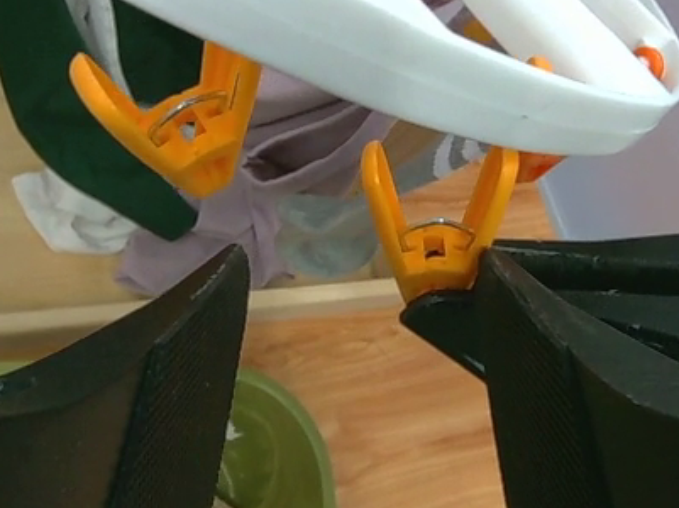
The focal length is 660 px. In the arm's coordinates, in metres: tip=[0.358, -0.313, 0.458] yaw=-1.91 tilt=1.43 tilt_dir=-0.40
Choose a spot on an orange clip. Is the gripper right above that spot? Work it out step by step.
Orange clip: pixel (207, 124)
Where the gripper would land: (104, 488)
Error right in the picture: about -0.041 m, after correcting for the viewing angle (in raw pixels, the point is right of the landing spot)
Error up in the picture: about 0.015 m
Picture right, in the arm's axes = (cos(yaw), sin(yaw)) = (cos(-1.91), sin(-1.91)) = (-0.333, -0.943)
Picture up, in the arm's axes = (-sin(yaw), cos(yaw)) = (0.943, -0.333)
Move = error right * picture right + error up * picture up = -0.041 * (-0.333, -0.943) + 0.015 * (0.943, -0.333) = (0.028, 0.034) m
New position = tip + move = (0.358, -0.313) + (0.028, 0.034) = (0.386, -0.279) m
Distance to move = sqrt(0.028^2 + 0.034^2) = 0.044 m
Lined up (within 0.02 m)? 0.044 >= 0.02, so no
